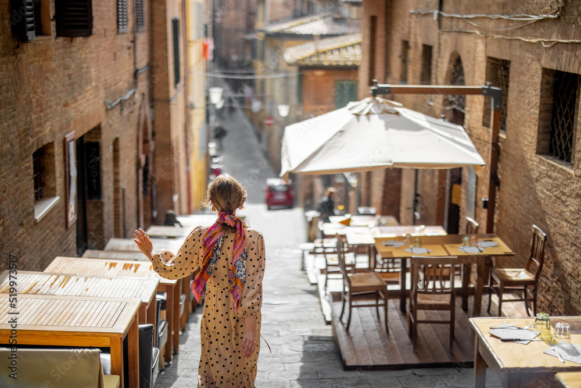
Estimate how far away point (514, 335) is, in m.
9.55
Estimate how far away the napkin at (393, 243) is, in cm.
1597.7
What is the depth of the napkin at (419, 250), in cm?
1529.7
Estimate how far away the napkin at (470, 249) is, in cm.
1498.0
